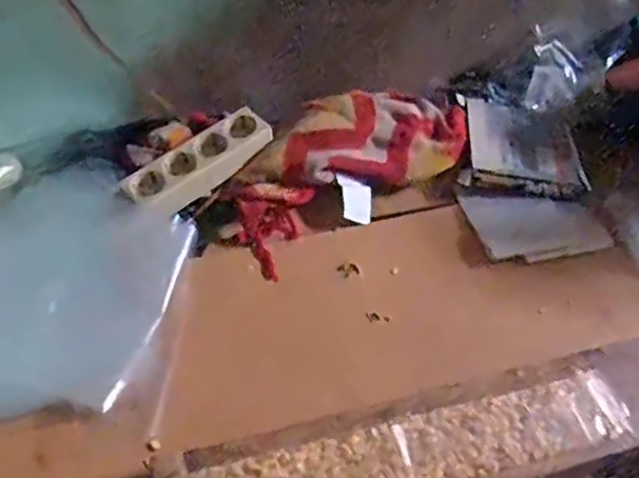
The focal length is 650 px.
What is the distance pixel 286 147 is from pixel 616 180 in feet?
1.361

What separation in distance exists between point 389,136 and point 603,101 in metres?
0.310

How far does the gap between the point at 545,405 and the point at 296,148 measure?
407 millimetres

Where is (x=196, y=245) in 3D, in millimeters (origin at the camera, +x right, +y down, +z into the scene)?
(-135, 8, 717)

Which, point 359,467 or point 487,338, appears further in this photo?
point 487,338

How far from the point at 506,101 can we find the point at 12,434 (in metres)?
0.713

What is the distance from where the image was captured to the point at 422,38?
84.9cm

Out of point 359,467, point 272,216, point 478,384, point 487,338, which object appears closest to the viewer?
point 359,467

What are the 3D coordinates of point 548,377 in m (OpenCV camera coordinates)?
(0.223, 0.135, 0.634)

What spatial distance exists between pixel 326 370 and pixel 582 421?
0.238 meters

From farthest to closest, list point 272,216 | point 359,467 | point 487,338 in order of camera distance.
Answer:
point 272,216 > point 487,338 > point 359,467

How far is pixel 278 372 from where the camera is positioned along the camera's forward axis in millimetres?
650

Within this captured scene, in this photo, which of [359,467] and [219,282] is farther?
[219,282]

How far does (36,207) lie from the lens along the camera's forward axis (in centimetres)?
71.5

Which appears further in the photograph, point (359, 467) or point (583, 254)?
point (583, 254)

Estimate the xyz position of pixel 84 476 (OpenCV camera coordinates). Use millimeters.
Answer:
(-205, 207, 570)

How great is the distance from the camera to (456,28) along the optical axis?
85.2 cm

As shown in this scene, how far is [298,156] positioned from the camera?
79.1 centimetres

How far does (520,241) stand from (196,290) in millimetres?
379

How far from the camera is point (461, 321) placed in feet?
2.266

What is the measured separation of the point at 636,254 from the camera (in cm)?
77.5

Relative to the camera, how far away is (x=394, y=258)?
29.26 inches

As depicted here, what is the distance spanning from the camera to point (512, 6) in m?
0.864
